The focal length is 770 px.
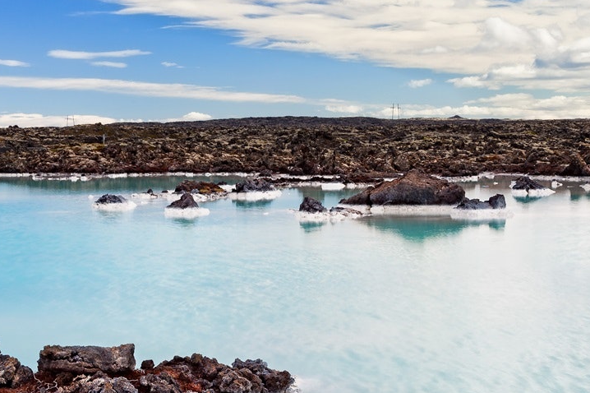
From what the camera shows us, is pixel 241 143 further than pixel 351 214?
Yes

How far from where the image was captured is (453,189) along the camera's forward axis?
3212 cm

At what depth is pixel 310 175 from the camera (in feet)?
173

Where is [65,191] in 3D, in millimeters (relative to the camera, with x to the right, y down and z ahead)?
(-13756, -327, 45566)

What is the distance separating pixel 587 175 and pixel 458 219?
25.1 meters

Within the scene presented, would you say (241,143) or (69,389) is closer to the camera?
(69,389)

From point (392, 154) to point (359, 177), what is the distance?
2077cm

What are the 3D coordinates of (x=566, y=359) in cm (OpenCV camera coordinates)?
(401, 241, 1142)

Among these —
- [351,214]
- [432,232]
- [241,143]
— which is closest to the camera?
[432,232]

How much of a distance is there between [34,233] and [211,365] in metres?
18.8

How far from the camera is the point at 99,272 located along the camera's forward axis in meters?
18.6

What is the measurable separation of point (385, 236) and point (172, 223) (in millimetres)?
8476

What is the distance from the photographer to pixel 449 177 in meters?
50.6

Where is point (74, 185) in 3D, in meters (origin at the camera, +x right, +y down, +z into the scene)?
(-14.72, -0.75, 50.81)

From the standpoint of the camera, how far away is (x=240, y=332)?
1261 cm

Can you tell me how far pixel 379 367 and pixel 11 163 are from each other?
60.8 m

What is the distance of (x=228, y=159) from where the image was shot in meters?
62.7

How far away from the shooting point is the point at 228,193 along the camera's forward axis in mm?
40377

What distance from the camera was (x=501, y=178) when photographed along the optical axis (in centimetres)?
5159

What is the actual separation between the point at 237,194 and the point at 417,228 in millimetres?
14685

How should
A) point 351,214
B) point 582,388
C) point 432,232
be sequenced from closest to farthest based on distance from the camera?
point 582,388 < point 432,232 < point 351,214

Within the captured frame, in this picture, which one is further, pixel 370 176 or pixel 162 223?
pixel 370 176

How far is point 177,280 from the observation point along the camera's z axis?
17311 millimetres
